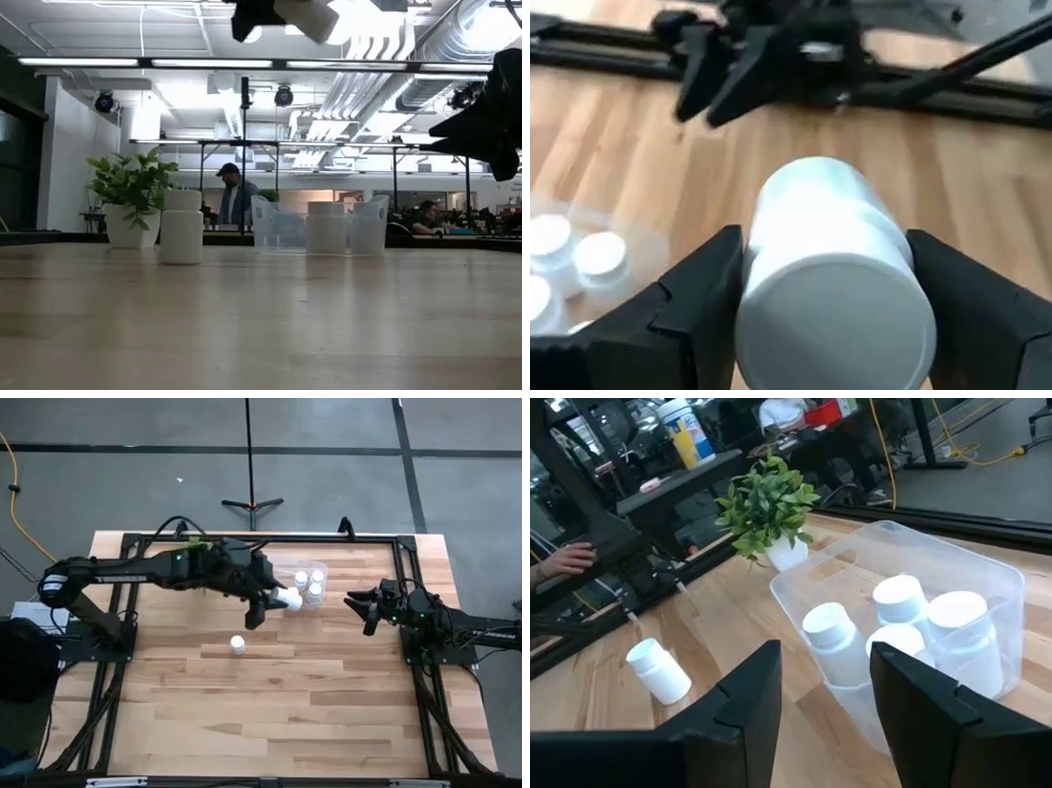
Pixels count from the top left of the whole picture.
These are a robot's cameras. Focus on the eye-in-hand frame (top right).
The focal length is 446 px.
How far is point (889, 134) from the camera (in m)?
0.570
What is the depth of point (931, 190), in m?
0.518
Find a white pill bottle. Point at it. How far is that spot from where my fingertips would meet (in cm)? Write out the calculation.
Where the fingertips would meet: at (831, 253), depth: about 11.0 cm
White pill bottle: at (827, 285), depth: about 8.3 cm
Forward = object depth - fingertip depth = 8.3 - 11.0 = -2.7 cm
Right of the fingertips: about -0.3 cm
Down from the fingertips: about 0.1 cm
Straight-line distance = sqrt(forward^2 + right^2 + down^2) = sqrt((-2.7)^2 + (-0.3)^2 + 0.1^2) = 2.7 cm
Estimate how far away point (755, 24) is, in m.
0.340
